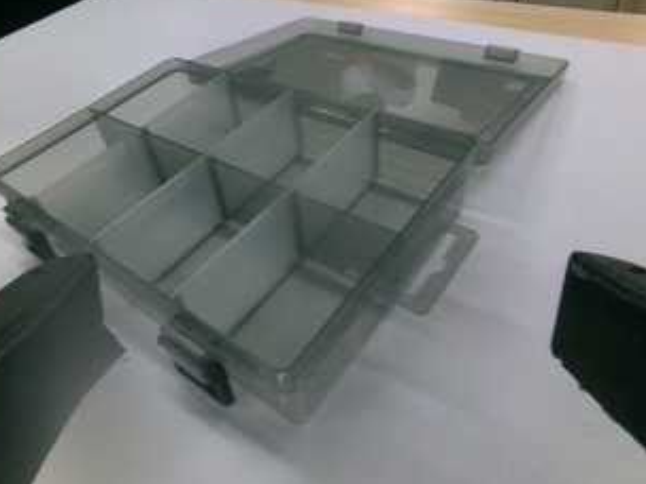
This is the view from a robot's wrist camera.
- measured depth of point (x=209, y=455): 153 mm
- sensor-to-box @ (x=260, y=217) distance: 171 mm
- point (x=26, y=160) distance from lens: 226 mm
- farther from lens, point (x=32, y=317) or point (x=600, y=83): point (x=600, y=83)
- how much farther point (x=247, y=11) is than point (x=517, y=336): 251 mm
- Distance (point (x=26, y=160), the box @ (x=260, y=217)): 144 mm
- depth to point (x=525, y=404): 159 mm
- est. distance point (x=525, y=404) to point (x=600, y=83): 219 mm
